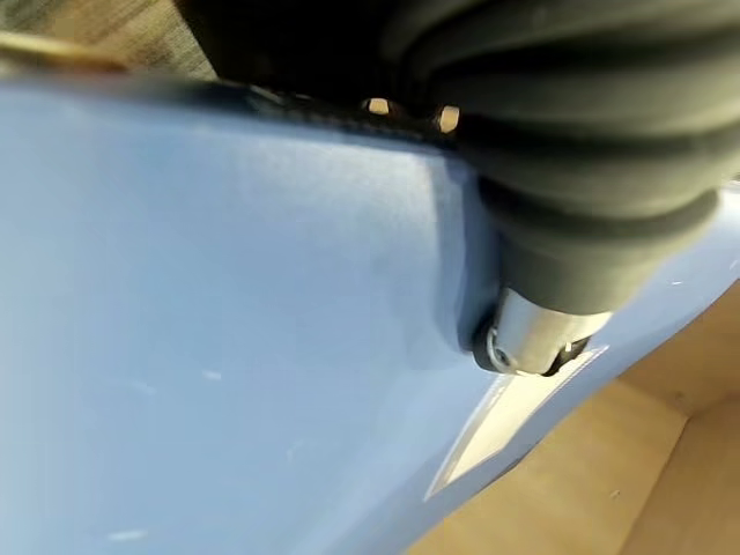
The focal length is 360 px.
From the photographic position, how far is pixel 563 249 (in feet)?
0.221

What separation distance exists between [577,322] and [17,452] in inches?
4.26

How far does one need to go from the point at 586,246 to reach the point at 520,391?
0.360 feet

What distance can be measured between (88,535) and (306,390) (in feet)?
0.195

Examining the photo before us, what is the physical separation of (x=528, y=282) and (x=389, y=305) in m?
0.032

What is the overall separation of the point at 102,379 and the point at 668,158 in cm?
9.5

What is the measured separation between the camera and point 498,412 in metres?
0.167

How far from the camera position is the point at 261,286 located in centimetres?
6.8

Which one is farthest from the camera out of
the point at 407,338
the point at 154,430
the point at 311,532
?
the point at 311,532

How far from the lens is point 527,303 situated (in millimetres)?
83

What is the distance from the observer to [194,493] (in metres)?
0.092

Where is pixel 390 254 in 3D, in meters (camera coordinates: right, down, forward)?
(0.003, -0.009, 0.076)

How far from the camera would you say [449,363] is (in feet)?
0.368

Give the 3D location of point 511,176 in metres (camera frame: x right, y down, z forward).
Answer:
(0.023, -0.021, 0.063)

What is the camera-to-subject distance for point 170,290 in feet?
0.197

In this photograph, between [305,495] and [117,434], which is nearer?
[117,434]

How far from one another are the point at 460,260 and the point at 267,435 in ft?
0.213

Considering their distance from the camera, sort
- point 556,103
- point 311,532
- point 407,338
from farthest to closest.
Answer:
point 311,532 > point 407,338 > point 556,103

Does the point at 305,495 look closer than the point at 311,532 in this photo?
Yes

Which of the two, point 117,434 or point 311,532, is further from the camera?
point 311,532

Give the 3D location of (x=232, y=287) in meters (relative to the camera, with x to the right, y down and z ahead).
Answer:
(-0.026, -0.002, 0.065)

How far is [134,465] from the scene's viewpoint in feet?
0.252

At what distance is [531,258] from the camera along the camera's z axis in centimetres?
7.5
